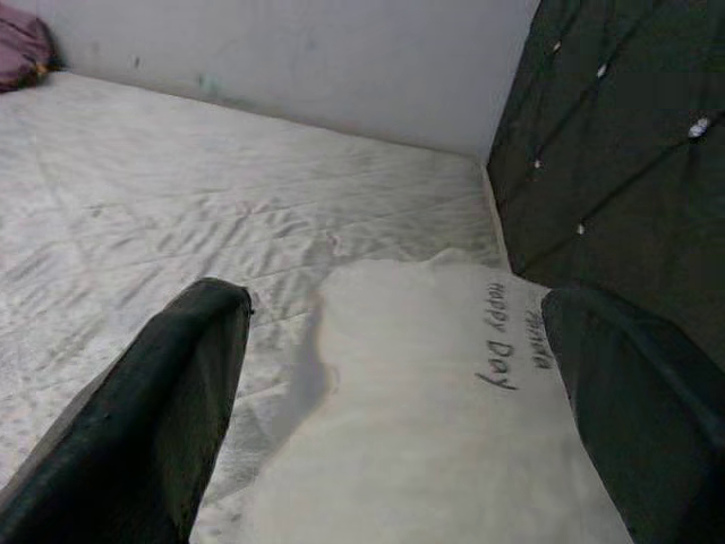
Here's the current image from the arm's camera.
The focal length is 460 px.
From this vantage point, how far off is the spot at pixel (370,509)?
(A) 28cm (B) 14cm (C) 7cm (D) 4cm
(A) 28cm
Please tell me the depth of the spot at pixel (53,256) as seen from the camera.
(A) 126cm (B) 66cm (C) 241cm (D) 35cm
(B) 66cm
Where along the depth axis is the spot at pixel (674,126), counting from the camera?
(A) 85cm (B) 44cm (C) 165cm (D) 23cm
(B) 44cm
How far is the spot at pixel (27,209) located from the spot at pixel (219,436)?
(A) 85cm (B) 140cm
(A) 85cm
